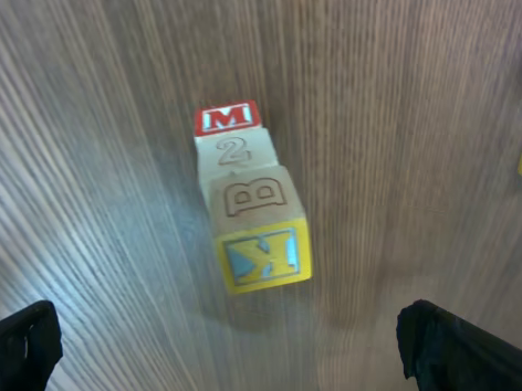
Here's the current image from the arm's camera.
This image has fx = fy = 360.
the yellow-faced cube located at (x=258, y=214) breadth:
1.1 inches
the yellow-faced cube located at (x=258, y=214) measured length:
1.6 inches
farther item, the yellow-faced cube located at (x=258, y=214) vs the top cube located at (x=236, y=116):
the top cube
